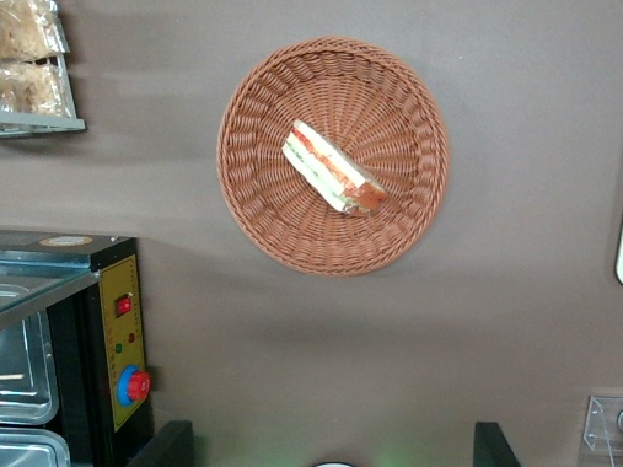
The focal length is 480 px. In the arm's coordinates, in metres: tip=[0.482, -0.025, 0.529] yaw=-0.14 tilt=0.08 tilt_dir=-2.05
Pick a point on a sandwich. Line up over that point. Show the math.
Sandwich: at (334, 167)
Going straight down, the gripper lands at: (371, 225)
Error right in the image ~ -0.041 m
Error up in the image ~ 0.080 m
Image right, in the arm's axes = (cos(yaw), sin(yaw)) = (cos(-0.14), sin(-0.14)) = (0.990, -0.140)
Image up, in the arm's axes = (-sin(yaw), cos(yaw)) = (0.140, 0.990)
Move = error right * image right + error up * image up = -0.041 * (0.990, -0.140) + 0.080 * (0.140, 0.990) = (-0.029, 0.085) m
Goal = tip + move = (0.482, -0.025) + (-0.029, 0.085) = (0.453, 0.060) m
Length of the move = sqrt((-0.029)**2 + 0.085**2) = 0.090 m
Lined up before moving (within 0.02 m)? 0.090 >= 0.02, so no
